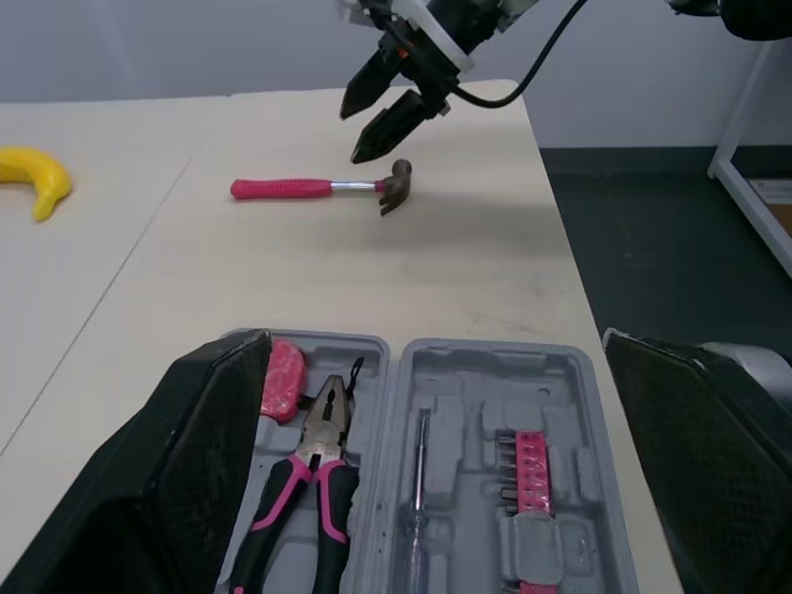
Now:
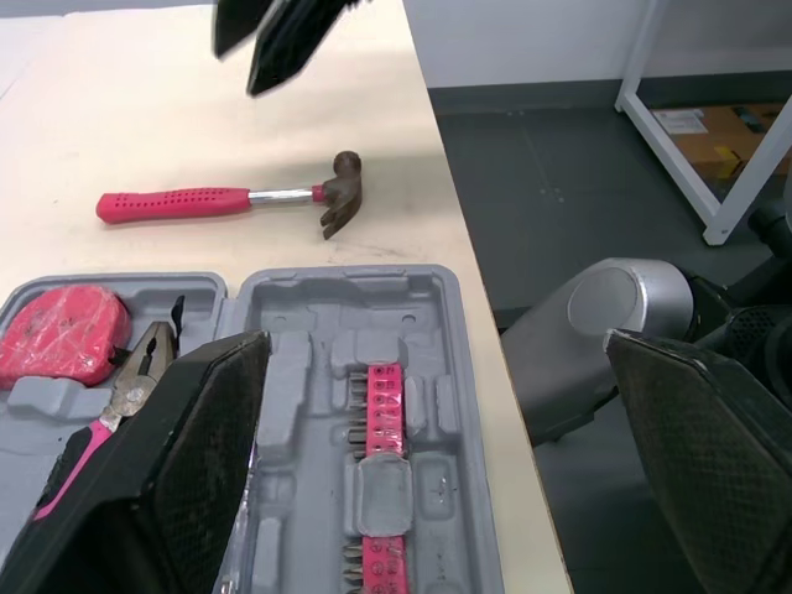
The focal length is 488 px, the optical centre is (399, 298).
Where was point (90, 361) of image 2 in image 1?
[284, 404]
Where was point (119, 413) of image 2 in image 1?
[310, 451]
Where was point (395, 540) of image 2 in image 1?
[549, 588]
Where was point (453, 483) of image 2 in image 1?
[592, 545]
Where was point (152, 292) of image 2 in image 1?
[327, 349]
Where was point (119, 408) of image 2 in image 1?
[310, 447]
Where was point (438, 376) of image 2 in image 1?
[578, 448]
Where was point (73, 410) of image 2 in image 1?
[272, 443]
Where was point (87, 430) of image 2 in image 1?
[287, 461]
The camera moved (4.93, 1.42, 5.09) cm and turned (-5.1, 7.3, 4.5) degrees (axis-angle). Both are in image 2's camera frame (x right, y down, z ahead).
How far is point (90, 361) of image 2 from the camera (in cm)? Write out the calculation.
Match in image 1: (284, 404)
Lens distortion: small
Without the rotation = (284, 404) rotated by (5.1, -7.3, -4.5) degrees = (226, 374)
Shift in x = 226 - 90 = 136 px
Pixels from centre = 226 - 399 = -173 px
Depth = (focal length * move right - pixels from centre * move ahead) / shift = (488 * 4.93 - (-173) * 5.09) / 136 = (2405.84 - (-880.57)) / 136 = 3286.41 / 136 = 24.2 cm
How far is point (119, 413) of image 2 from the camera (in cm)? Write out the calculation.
Match in image 1: (310, 451)
Lens distortion: small
Without the rotation = (310, 451) rotated by (5.1, -7.3, -4.5) degrees = (258, 417)
Shift in x = 258 - 119 = 139 px
Pixels from centre = 258 - 399 = -141 px
Depth = (focal length * move right - pixels from centre * move ahead) / shift = (488 * 4.93 - (-141) * 5.09) / 139 = (2405.84 - (-717.69)) / 139 = 3123.53 / 139 = 22.5 cm
